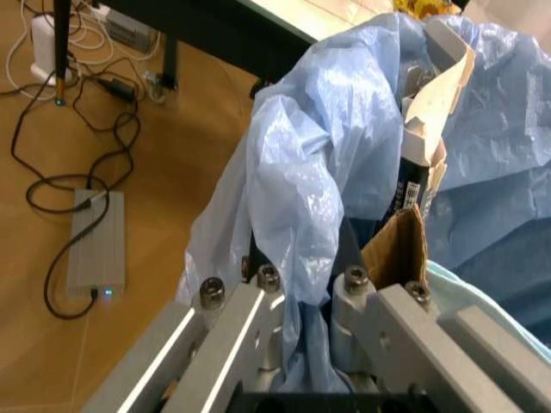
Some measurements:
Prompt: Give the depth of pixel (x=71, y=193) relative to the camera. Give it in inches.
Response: 34.4 in

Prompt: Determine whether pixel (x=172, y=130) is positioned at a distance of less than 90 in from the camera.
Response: Yes

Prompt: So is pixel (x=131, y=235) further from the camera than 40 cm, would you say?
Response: Yes

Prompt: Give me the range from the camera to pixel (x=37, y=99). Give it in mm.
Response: 979 mm

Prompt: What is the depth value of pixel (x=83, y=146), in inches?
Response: 38.4 in

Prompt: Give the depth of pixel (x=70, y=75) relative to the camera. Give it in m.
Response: 1.053 m

